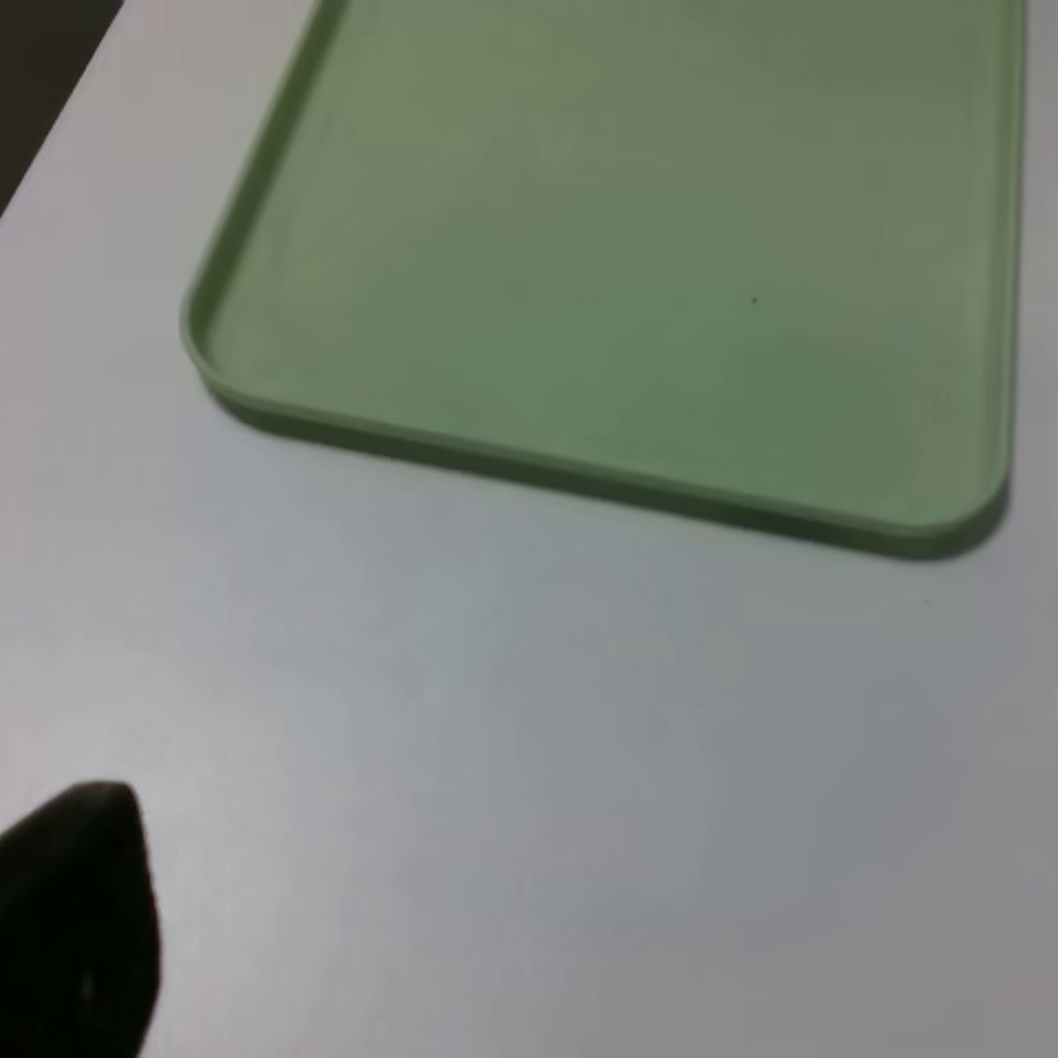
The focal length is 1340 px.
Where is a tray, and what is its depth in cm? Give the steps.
Location: (677, 254)
Opposite edges: (210, 253), (1014, 278)
Size in pixels = √((1014 - 210)² + (278 - 253)²) = 804 px
True size ≈ 27.3 cm
Distance = focal length · true size / size in pixels = 1340 · 27.3 / 804 = 45.5 cm
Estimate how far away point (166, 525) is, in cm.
39.9
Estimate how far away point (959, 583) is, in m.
0.410
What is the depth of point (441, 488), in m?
0.413
